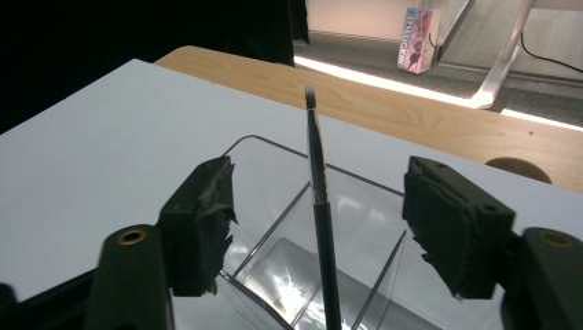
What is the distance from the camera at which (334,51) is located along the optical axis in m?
1.74

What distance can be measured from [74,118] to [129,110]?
78 mm

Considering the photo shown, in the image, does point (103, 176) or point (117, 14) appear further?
point (117, 14)

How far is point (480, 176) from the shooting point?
0.23m

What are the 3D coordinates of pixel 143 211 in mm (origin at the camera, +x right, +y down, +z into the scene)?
(-130, 41, 263)

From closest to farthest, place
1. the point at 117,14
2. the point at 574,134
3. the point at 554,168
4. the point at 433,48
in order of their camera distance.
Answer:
the point at 554,168 → the point at 574,134 → the point at 117,14 → the point at 433,48

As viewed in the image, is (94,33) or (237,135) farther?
(94,33)

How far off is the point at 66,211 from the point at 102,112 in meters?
0.16

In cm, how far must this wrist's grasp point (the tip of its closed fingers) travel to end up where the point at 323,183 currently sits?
1.1

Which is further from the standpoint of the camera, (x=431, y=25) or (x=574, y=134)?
(x=431, y=25)

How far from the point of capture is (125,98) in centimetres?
40.4

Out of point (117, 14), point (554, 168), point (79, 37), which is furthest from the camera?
point (117, 14)

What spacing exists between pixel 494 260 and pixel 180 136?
31.4 centimetres

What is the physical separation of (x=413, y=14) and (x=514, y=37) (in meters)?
0.47

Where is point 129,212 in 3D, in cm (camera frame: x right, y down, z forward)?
(-14.3, 4.3, 26.4)

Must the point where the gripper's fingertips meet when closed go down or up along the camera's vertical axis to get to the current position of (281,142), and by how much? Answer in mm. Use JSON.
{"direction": "up", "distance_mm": 29}

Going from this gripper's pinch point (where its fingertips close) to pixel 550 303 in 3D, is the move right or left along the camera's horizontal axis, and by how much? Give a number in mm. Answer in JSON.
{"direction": "right", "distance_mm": 35}

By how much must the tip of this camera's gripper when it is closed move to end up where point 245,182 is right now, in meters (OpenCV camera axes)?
(-0.034, 0.003, 0.051)

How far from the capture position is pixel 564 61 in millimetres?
1362

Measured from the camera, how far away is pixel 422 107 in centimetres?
32.9

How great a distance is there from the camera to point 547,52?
4.662 ft

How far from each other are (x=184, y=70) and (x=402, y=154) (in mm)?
370

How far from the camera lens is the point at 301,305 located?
0.597 feet

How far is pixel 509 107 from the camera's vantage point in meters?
1.21

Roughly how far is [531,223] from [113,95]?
0.48 meters

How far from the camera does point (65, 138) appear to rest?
14.20 inches

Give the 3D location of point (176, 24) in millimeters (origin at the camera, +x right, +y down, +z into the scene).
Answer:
(-423, -520, 1100)
